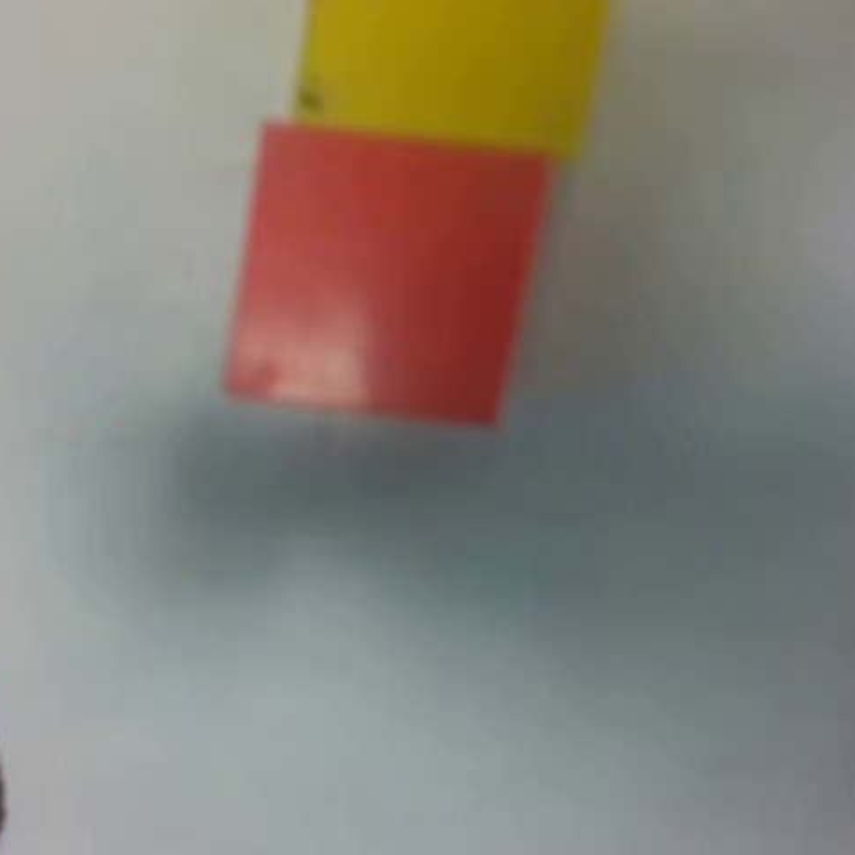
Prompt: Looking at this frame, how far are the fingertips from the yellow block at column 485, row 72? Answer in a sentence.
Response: The straight-line distance between the gripper tips and the yellow block at column 485, row 72 is 80 mm.

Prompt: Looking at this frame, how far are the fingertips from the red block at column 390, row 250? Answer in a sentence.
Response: The straight-line distance between the gripper tips and the red block at column 390, row 250 is 61 mm.

